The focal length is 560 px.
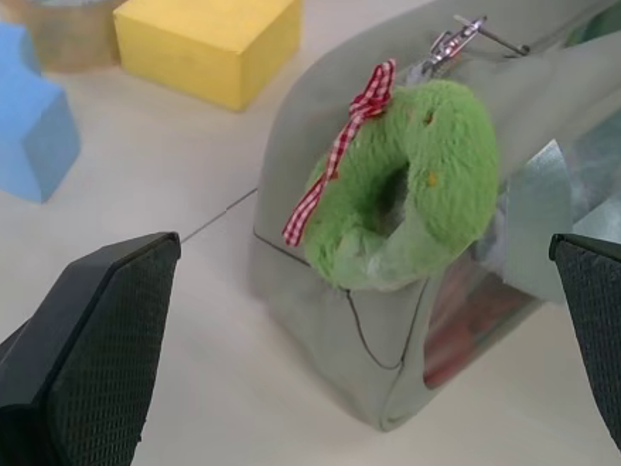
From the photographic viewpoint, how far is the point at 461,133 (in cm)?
14.1

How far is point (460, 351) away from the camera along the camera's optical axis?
0.819 feet

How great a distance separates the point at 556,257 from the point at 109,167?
12.00 inches

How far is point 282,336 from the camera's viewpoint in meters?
0.286

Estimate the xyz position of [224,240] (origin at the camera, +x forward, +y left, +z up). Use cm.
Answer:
(32.2, 4.9, -0.4)

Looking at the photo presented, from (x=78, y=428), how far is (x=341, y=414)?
0.214 metres

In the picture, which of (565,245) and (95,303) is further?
(565,245)

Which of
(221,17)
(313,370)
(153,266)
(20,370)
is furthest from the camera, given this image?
(221,17)

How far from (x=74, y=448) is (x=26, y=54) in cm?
34.7

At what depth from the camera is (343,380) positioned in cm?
25.3

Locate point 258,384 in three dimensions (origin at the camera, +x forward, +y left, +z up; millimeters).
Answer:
(270, 25, -73)

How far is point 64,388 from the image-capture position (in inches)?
2.42

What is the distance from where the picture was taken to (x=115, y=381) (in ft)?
0.240

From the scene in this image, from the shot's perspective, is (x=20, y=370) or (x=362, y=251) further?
(x=362, y=251)

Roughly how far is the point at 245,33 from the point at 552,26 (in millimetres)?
208

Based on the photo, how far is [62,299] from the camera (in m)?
0.072

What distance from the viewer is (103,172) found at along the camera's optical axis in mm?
348

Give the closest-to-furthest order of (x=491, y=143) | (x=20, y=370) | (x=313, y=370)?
1. (x=20, y=370)
2. (x=491, y=143)
3. (x=313, y=370)

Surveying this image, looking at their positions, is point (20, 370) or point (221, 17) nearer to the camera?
point (20, 370)

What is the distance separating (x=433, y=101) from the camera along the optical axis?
0.145 m

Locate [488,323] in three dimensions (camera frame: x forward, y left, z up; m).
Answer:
(0.255, -0.082, -0.042)

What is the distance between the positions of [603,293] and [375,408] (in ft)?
0.558

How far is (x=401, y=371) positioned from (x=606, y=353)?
0.133 metres
